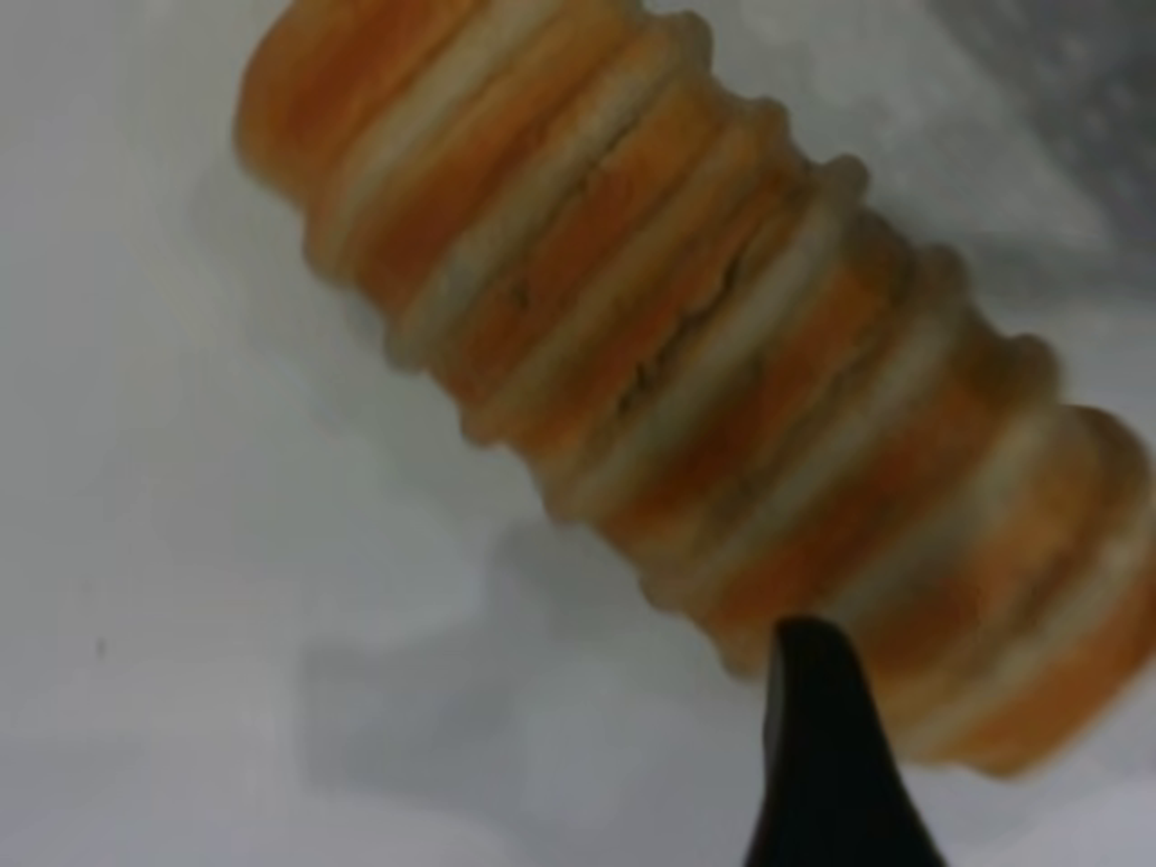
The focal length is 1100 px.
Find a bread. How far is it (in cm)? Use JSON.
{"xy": [687, 378], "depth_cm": 14.8}
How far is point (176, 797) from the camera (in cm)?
19.4
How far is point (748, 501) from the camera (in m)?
0.150
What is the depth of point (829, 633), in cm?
12.0
